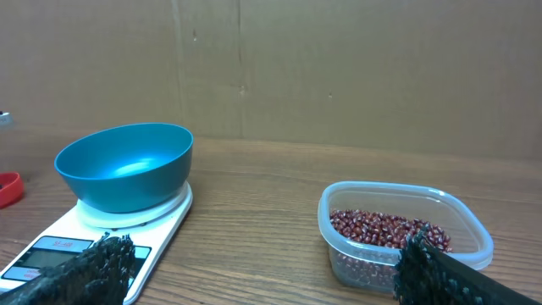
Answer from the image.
What is the distance between the camera and point column 57, row 115?
71.2 cm

I'm trying to figure out if point column 119, row 14 or point column 333, row 181 is closer to the camera. Which?
point column 333, row 181

Report the depth value at point column 343, row 131.
60.0 cm

